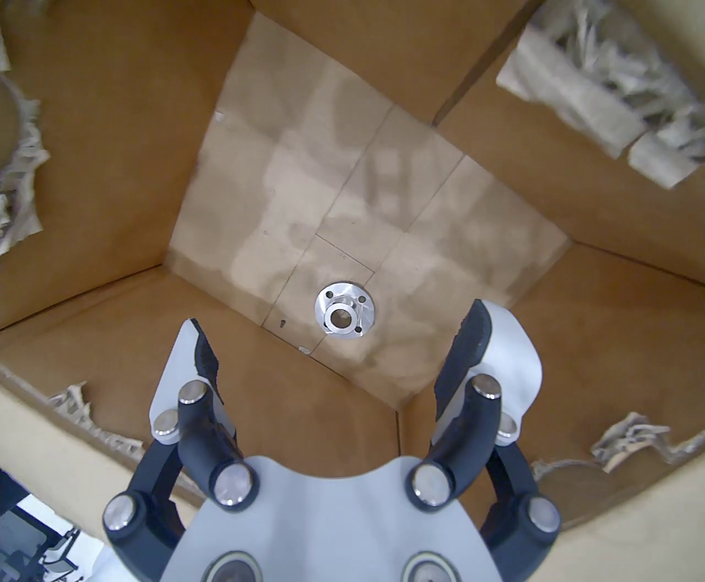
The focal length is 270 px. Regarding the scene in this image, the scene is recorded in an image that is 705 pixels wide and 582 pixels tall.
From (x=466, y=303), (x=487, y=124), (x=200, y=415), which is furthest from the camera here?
(x=466, y=303)

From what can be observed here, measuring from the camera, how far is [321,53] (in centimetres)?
17.9

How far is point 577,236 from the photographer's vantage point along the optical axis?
0.18 m

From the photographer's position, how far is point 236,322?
26.2 cm

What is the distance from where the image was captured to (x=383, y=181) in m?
0.21

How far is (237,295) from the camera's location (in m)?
0.27

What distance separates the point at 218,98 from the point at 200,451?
0.24 metres

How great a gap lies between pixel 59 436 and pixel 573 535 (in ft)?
0.84

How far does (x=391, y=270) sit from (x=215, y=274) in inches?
6.69

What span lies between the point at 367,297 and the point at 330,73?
0.18 m

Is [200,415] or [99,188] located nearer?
[200,415]

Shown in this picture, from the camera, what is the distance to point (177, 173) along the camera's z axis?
20.7cm

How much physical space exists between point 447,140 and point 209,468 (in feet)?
0.75

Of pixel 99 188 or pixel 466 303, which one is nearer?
pixel 99 188

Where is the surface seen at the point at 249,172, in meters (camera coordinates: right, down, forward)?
(-0.075, -0.104, 0.221)

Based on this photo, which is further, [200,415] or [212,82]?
[212,82]

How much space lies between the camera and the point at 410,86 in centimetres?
14.5

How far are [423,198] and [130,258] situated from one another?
24.1cm

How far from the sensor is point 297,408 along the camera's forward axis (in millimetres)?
223

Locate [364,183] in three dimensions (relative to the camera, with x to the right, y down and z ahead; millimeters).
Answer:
(21, -90, 211)

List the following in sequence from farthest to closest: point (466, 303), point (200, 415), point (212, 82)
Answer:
1. point (466, 303)
2. point (212, 82)
3. point (200, 415)

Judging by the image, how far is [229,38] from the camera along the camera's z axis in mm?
168

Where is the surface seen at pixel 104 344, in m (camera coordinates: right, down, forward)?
(-0.152, 0.031, 0.171)
